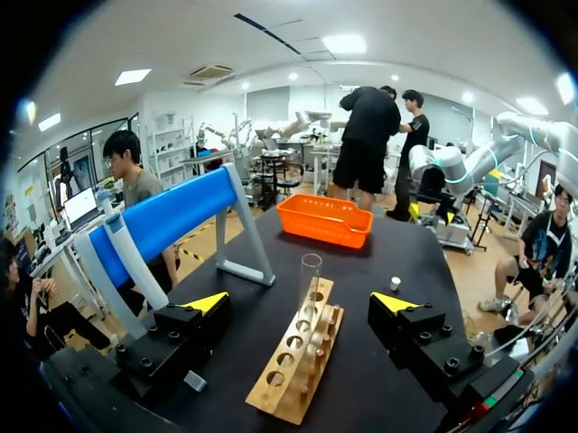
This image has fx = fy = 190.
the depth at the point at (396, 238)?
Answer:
Around 23.5 in
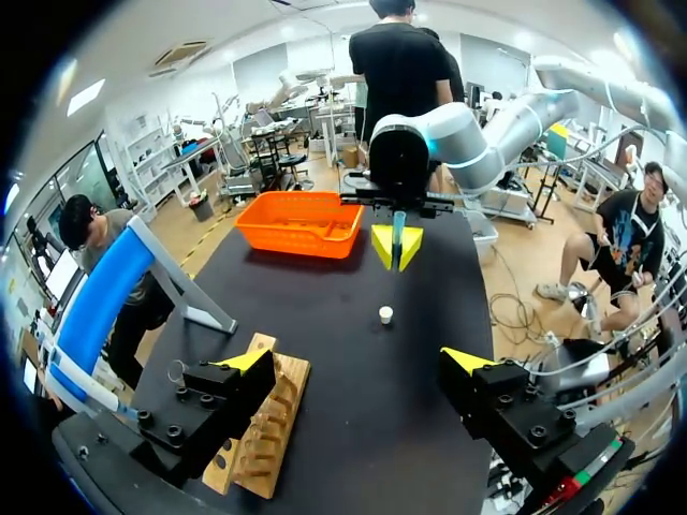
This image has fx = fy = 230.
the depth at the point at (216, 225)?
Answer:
Around 83.1 in
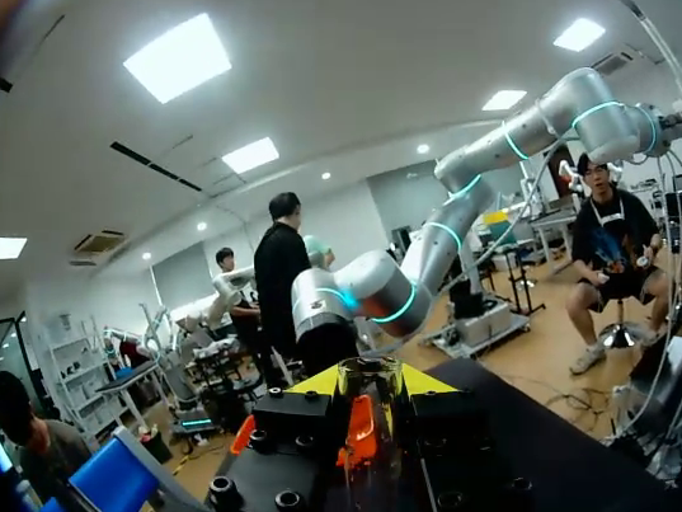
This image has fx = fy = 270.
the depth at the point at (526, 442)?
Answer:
Around 10.4 in
